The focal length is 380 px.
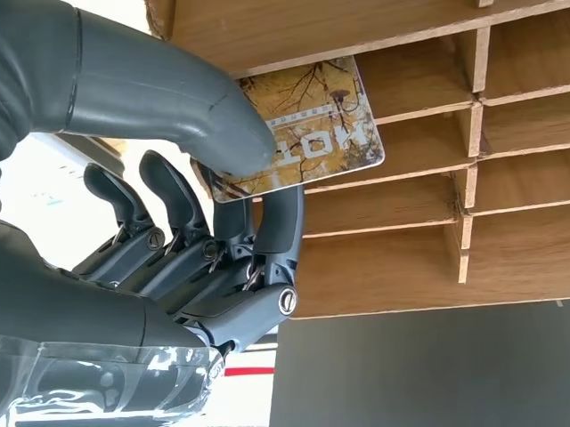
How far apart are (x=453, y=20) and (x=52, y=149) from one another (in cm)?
22.4

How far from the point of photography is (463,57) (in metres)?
0.12

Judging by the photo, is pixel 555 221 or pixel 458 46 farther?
pixel 555 221

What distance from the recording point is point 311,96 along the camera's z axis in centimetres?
11.9

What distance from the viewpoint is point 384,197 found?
0.17 meters

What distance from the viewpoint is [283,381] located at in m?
0.27

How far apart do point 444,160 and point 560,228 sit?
3.49 inches

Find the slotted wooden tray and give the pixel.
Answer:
[421, 231]

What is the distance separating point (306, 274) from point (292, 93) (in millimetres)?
115

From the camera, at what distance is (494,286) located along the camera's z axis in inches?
7.17

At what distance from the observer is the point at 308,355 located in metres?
0.27

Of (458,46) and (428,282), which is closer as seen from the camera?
(458,46)

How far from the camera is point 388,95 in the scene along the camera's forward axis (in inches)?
4.98

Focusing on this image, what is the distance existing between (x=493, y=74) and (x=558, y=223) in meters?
0.10

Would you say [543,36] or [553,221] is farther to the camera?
[553,221]

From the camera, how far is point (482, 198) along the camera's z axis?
6.02 inches

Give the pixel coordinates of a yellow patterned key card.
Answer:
(315, 133)

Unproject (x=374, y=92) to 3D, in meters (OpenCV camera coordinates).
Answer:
(0.029, -0.040, 0.129)

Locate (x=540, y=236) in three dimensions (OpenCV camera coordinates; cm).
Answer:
(11.9, 1.1, 18.5)
